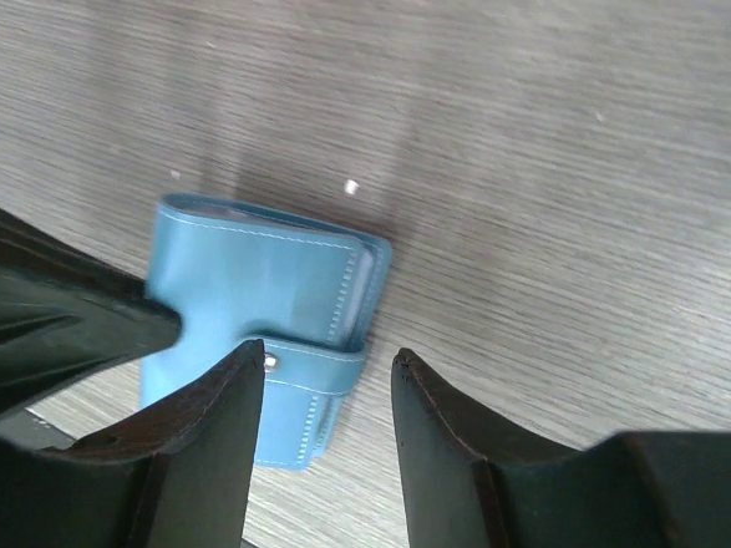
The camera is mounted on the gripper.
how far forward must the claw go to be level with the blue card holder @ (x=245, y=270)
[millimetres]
29mm

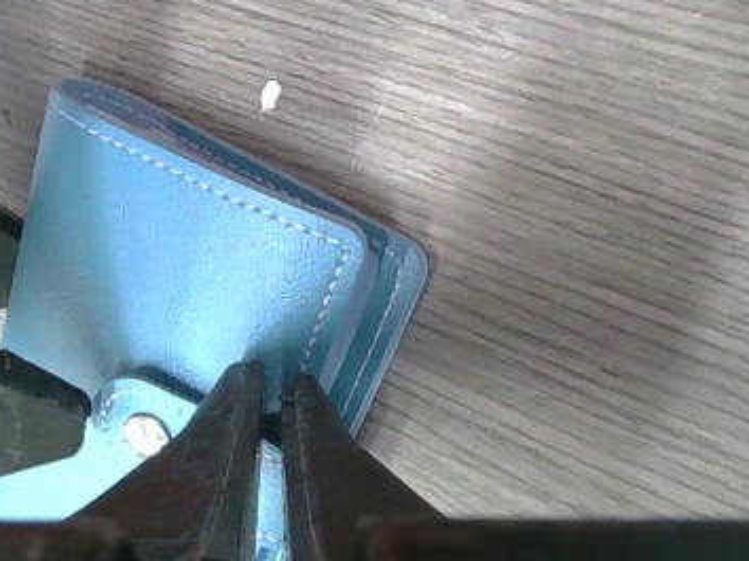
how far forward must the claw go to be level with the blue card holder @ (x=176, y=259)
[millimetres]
18mm

